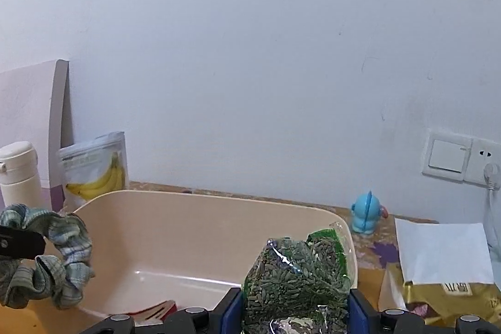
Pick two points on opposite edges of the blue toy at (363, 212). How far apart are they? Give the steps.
Real size ≈ 5.2 cm
Opposite edges: (354, 203), (376, 224)
Size in pixels = √((376 − 354)² + (224 − 203)²) = 30 px
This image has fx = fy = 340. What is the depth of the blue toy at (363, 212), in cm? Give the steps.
Distance from the camera = focal length × real size / size in pixels = 340 × 5.2 / 30 = 58.9 cm
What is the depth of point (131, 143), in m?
0.674
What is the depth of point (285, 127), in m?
0.619
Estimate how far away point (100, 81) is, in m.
0.619
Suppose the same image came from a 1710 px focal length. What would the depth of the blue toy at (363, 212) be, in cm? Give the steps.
Distance from the camera = focal length × real size / size in pixels = 1710 × 5.2 / 30 = 296.4 cm
